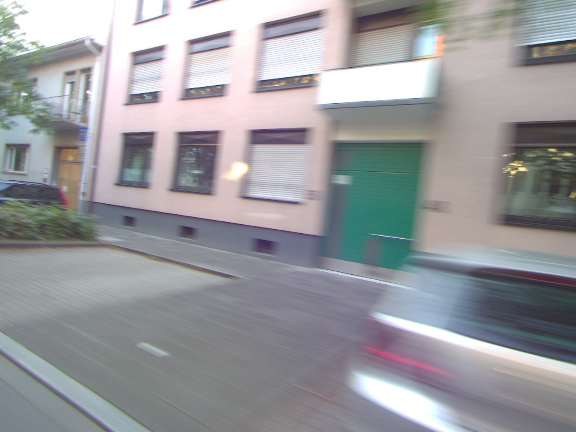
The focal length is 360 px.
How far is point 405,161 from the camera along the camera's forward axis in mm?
8271

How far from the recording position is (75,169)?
1651cm

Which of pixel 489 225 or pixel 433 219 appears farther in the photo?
pixel 433 219

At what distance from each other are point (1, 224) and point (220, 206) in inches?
208

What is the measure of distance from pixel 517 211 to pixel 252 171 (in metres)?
6.80

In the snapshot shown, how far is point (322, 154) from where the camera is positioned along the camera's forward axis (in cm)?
915

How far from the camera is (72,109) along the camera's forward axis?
16.3 meters

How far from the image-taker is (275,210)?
9826 millimetres

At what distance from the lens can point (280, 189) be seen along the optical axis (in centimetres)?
996

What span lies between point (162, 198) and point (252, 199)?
13.1 ft

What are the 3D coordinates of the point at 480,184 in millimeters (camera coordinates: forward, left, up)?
(7113, -3906, 618)

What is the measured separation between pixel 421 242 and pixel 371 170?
6.98 feet

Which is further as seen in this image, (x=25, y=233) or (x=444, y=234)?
(x=25, y=233)

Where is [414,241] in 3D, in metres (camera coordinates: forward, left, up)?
(8.07, -2.90, -0.57)

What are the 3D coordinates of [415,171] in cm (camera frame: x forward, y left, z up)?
(814, -295, 98)

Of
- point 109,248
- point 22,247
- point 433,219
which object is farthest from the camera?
point 109,248

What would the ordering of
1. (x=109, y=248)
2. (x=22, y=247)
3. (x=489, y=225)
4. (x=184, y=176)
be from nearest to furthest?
(x=489, y=225) → (x=22, y=247) → (x=109, y=248) → (x=184, y=176)

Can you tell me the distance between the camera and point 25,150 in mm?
20068

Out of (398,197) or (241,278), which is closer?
(241,278)

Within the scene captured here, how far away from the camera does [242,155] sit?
10.6 m

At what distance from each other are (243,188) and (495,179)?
656 centimetres

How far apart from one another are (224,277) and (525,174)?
6643 millimetres

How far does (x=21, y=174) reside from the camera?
738 inches
